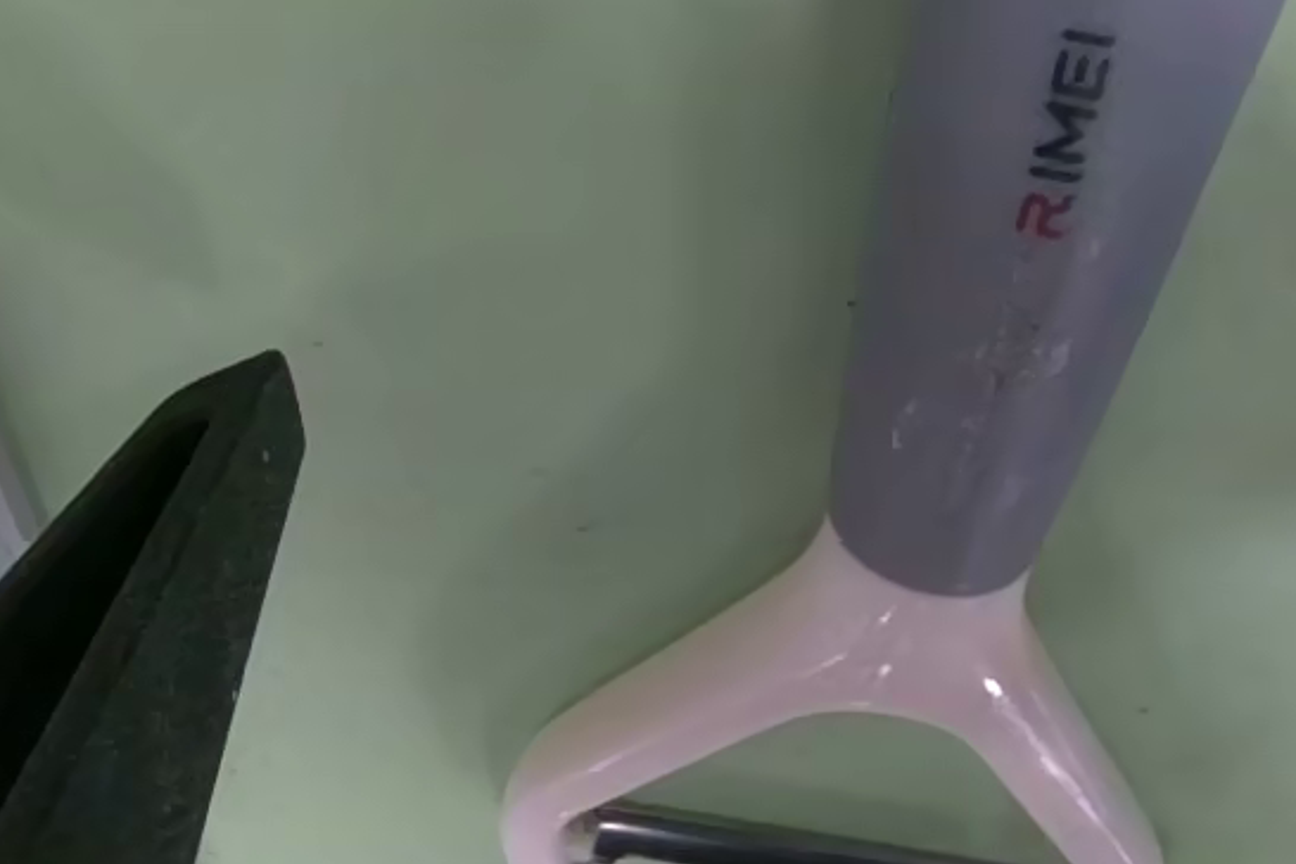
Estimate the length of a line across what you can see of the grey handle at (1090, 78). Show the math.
Physical size ≈ 2.0 cm
Endpoints: (916, 10), (1225, 131)
Size in pixels = √((1225 − 916)² + (131 − 10)²) = 332 px
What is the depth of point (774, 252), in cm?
12.0
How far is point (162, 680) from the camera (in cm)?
9.2
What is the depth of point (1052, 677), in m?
0.139
